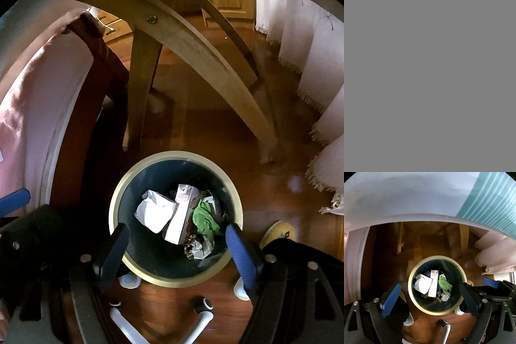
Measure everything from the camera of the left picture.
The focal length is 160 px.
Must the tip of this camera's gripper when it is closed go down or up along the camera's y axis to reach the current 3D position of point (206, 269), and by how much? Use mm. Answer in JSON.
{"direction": "down", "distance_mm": 112}

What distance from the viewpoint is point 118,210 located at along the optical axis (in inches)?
11.68

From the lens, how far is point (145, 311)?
43.4cm

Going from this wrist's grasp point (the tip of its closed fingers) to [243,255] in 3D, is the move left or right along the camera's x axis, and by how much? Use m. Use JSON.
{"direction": "right", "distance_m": 0.038}

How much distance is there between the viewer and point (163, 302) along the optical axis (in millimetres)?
430

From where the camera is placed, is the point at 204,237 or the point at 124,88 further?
the point at 124,88

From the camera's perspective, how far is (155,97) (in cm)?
66.0

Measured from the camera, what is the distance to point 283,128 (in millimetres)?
465

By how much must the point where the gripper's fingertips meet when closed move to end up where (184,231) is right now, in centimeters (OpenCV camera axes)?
(2.2, 8.6, 21.3)

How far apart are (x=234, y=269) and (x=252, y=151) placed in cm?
38.3

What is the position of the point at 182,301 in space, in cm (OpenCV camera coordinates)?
(3.3, 43.1, 41.5)

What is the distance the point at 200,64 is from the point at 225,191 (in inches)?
7.58

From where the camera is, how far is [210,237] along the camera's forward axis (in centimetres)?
31.8

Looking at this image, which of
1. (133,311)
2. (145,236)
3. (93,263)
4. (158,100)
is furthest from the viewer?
(158,100)

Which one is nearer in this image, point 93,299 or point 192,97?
point 93,299

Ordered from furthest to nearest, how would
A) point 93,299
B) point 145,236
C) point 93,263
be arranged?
point 145,236, point 93,263, point 93,299

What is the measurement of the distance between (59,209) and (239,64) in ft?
2.994

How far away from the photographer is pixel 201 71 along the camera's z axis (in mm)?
167

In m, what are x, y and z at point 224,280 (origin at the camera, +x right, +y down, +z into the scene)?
(0.163, 0.335, 0.401)

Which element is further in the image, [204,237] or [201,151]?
[201,151]

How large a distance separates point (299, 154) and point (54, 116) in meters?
0.762

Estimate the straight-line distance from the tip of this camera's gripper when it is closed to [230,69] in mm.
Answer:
189

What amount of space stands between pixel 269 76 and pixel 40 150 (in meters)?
0.860

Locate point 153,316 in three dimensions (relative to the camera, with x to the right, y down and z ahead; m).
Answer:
(-0.078, 0.534, 0.422)

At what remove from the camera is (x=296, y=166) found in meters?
0.424

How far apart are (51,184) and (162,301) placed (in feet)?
1.678

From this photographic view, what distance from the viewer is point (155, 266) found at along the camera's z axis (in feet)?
0.960
